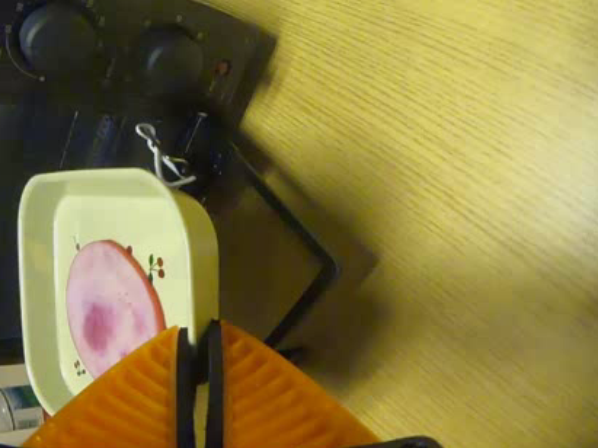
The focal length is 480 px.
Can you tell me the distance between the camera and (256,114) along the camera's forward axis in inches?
11.65

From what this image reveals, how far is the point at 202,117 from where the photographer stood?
0.278 m

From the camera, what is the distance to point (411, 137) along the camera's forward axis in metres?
0.228

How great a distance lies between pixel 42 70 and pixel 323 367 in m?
0.247

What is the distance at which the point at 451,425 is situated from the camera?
0.738ft

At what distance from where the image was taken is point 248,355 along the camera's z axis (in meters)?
0.127

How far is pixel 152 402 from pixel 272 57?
0.247m

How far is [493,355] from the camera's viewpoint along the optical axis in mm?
209

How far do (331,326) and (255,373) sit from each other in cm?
16.1

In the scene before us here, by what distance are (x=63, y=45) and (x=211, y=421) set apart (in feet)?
0.599

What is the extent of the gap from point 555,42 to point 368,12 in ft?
0.351

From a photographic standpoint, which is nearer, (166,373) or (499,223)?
(166,373)

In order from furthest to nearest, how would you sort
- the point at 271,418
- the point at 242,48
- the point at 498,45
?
the point at 242,48 → the point at 498,45 → the point at 271,418

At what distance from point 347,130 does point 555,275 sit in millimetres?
142

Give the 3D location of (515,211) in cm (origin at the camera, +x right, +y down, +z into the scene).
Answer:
(10.0, -0.2, 19.8)

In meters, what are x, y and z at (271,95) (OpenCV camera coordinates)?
(-0.016, -0.092, 0.287)

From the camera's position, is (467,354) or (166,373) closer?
(166,373)

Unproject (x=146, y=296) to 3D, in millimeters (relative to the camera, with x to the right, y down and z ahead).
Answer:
(-55, 32, 165)

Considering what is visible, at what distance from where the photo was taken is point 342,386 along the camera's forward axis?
272 millimetres

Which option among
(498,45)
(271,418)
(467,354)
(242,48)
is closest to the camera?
(271,418)

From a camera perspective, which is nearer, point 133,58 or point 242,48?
point 133,58

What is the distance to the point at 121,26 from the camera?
19.7cm

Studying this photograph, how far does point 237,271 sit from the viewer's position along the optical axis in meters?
0.317
